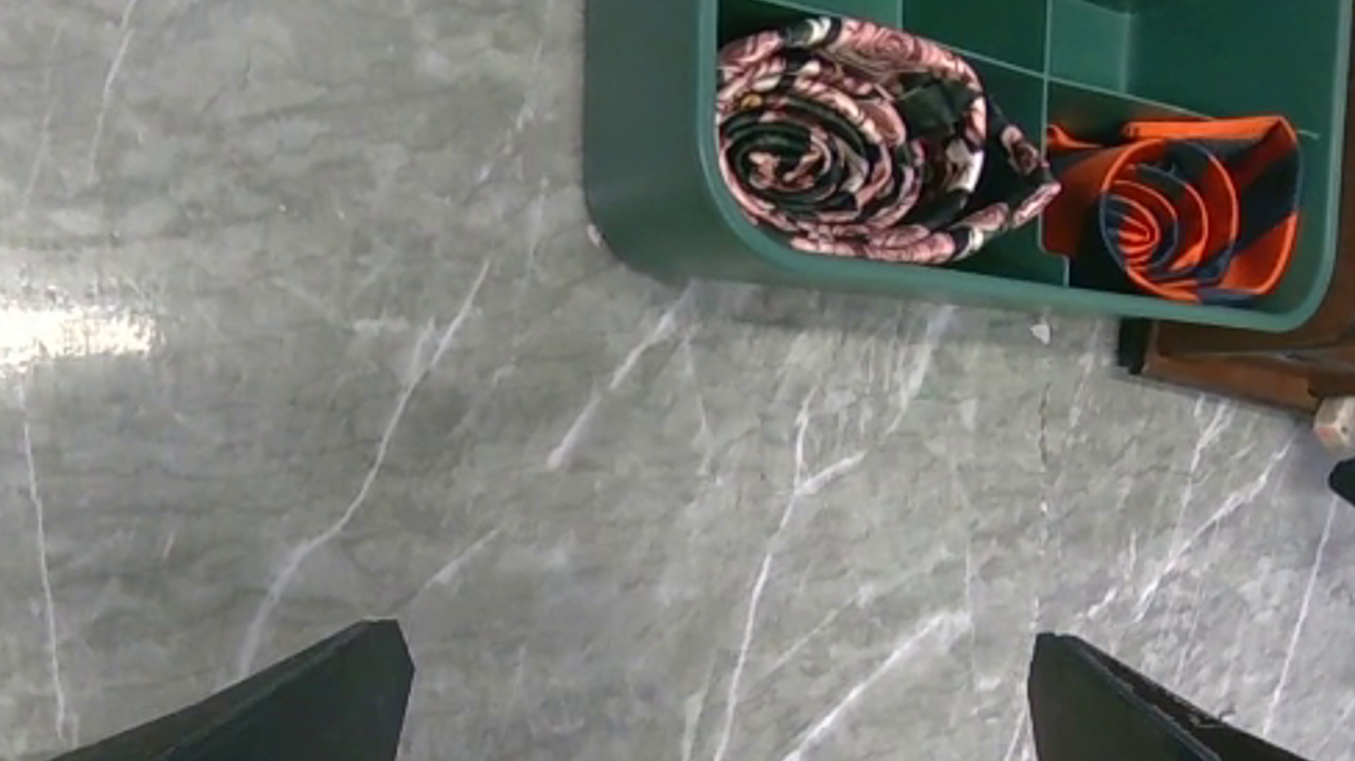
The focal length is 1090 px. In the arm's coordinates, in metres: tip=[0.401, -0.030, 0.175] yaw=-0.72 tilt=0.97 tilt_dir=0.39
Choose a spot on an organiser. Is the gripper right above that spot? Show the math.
Organiser: pixel (1100, 4)
Spot straight below the gripper: (409, 564)
Gap right in the picture ≈ 0.245 m
Gap up in the picture ≈ 0.198 m
Picture right, in the arm's axes = (cos(yaw), sin(yaw)) = (cos(-0.72), sin(-0.72)) = (0.752, -0.659)
Picture up, in the arm's axes = (-sin(yaw), cos(yaw)) = (0.659, 0.752)
Move = gap right × picture right + gap up × picture up = 0.245 × (0.752, -0.659) + 0.198 × (0.659, 0.752) = (0.315, -0.013) m
Goal = tip + move = (0.401, -0.030) + (0.315, -0.013) = (0.716, -0.043) m
Length of the move = √(0.315² + (-0.013)²) = 0.315 m
Lined up (within 0.02 m)? 0.315 ≥ 0.02, so no
